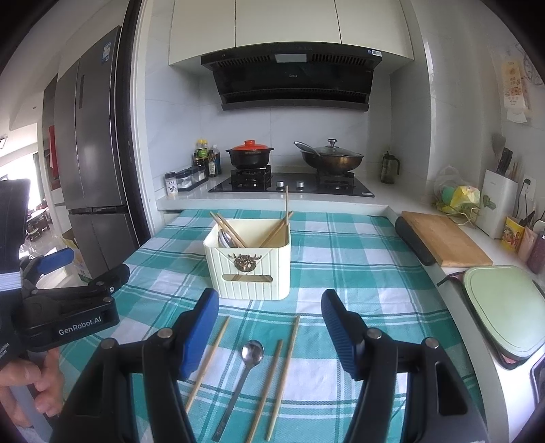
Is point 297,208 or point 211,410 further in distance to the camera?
point 297,208

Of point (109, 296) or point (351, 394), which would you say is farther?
point (351, 394)

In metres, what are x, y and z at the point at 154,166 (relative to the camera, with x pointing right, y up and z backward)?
(-0.551, 0.334, -0.861)

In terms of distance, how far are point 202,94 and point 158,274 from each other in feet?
4.156

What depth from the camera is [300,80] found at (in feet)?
2.991

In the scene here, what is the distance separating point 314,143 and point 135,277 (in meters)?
1.202

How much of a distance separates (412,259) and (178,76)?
1.415m

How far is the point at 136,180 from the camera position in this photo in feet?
2.611

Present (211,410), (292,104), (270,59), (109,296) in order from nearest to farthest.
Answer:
(109,296), (211,410), (270,59), (292,104)

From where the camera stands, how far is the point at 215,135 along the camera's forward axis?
1278mm

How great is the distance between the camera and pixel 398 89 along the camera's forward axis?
836 millimetres

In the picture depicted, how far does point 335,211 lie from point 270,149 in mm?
496

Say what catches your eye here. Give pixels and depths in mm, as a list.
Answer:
- orange-lidded pot (250, 153): 979 mm
- cream holder (250, 269): 379 mm
- metal spoon (250, 354): 289 mm
- wok (332, 158): 865 mm

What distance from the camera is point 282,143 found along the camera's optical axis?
125.0 centimetres

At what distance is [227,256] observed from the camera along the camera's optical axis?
0.371 meters

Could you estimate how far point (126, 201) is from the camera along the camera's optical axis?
86.7cm

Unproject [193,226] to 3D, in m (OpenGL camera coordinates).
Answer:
(-0.285, 0.037, -0.757)

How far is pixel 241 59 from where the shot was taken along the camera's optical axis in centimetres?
76.6
